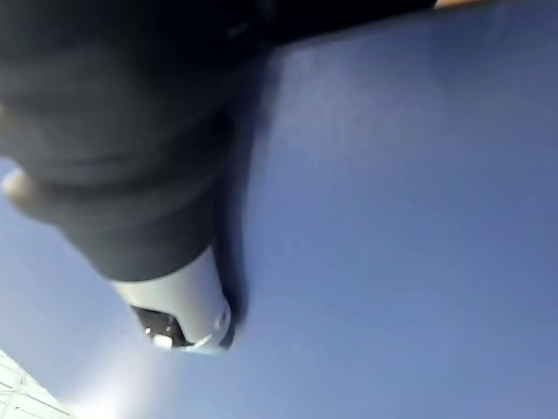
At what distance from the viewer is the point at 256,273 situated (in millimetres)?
108

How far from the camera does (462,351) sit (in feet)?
0.435

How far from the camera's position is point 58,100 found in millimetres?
46

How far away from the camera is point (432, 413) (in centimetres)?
15.1

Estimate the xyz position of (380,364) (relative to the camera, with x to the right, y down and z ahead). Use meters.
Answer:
(0.042, 0.065, 0.124)

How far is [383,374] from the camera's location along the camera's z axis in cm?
12.8

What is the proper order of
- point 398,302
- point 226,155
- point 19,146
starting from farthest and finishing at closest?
point 398,302, point 226,155, point 19,146

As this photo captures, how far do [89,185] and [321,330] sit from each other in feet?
0.317

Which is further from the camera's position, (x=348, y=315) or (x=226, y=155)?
(x=348, y=315)

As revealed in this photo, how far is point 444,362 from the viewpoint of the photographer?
137 mm

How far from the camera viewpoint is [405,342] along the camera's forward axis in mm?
109

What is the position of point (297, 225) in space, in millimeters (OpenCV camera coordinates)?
(6, 5, 97)

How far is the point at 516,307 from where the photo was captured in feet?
0.386

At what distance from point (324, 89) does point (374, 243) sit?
0.048 metres

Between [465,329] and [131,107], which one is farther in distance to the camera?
[465,329]

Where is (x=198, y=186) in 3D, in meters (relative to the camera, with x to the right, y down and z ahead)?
(-0.019, -0.005, 0.069)

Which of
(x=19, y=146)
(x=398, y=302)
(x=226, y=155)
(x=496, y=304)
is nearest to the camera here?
(x=19, y=146)

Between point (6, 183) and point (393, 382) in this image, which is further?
point (393, 382)

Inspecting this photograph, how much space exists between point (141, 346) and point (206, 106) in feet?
0.555

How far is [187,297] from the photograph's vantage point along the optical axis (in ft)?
0.276

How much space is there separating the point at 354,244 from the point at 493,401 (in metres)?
0.123

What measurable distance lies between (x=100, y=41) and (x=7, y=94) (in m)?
0.018

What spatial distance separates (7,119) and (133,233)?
0.030m
